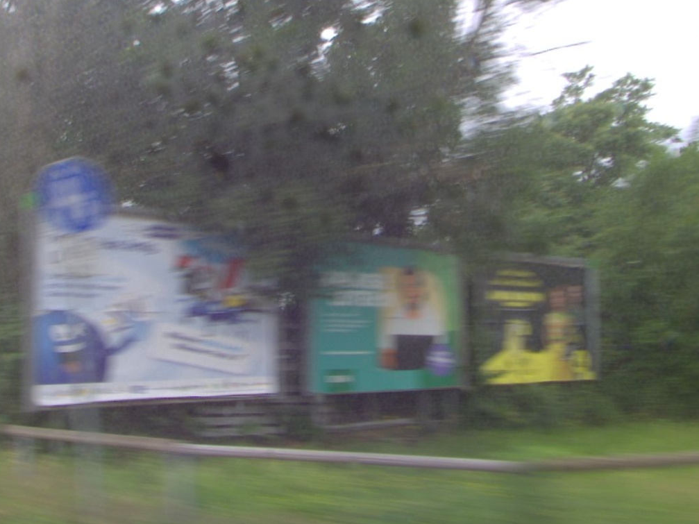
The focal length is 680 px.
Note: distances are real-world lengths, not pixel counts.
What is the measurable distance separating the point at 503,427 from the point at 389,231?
432cm

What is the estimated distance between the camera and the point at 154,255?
954 centimetres

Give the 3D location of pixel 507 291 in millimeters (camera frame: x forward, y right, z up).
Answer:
(14363, 3237, -594)

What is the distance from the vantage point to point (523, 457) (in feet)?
29.3

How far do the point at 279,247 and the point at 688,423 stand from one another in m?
10.4

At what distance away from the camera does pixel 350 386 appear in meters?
11.5

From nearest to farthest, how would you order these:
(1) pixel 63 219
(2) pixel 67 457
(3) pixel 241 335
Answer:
(1) pixel 63 219, (2) pixel 67 457, (3) pixel 241 335

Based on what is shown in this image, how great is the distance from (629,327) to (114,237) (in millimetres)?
12398

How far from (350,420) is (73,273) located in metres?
7.88

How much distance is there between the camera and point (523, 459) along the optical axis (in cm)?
891

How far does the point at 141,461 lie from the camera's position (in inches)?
343

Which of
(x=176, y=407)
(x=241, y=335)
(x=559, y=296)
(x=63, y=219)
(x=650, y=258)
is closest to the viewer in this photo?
(x=63, y=219)

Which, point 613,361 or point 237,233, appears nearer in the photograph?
point 237,233

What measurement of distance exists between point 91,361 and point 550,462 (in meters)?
6.47

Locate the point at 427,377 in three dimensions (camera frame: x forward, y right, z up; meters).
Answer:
(12.72, 1.44, -2.07)

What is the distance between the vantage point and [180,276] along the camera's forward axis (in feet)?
32.0

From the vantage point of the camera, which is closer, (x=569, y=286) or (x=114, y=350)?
(x=114, y=350)

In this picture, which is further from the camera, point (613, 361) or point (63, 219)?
point (613, 361)

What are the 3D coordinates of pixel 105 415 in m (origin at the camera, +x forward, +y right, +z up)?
(9.19, -3.43, -2.06)

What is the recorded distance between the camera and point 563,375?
601 inches

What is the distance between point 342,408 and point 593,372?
640 centimetres

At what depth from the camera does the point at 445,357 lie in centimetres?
1306

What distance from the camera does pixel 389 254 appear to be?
12390 mm
